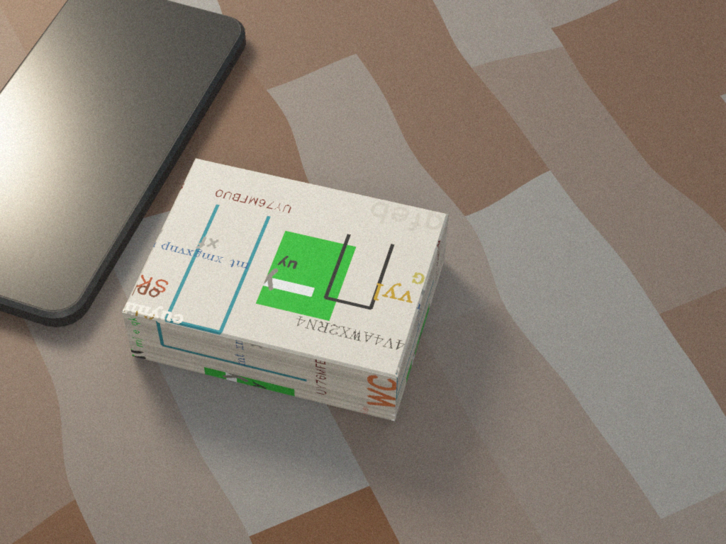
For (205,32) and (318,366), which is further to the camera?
(205,32)

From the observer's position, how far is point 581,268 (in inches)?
18.11

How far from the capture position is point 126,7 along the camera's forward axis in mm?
524

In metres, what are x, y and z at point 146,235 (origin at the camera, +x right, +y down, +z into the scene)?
(-0.075, -0.013, 0.467)

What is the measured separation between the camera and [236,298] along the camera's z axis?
0.419 meters

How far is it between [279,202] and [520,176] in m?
0.095

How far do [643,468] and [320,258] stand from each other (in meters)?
0.120

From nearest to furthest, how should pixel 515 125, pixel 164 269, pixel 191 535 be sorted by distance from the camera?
1. pixel 191 535
2. pixel 164 269
3. pixel 515 125

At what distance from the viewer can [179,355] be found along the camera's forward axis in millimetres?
428

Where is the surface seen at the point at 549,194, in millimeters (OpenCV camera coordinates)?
(66, -28, 480)

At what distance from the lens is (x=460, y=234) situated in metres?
0.469

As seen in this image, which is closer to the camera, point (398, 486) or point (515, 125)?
point (398, 486)

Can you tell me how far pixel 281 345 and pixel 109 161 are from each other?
0.112 metres

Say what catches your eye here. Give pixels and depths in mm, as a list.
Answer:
- box (289,287): 422 mm

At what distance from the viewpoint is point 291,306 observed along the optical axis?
0.418 meters

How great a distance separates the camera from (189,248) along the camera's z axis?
431mm

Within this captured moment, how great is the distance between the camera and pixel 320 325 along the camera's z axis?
0.413 meters

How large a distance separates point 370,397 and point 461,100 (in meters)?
0.142
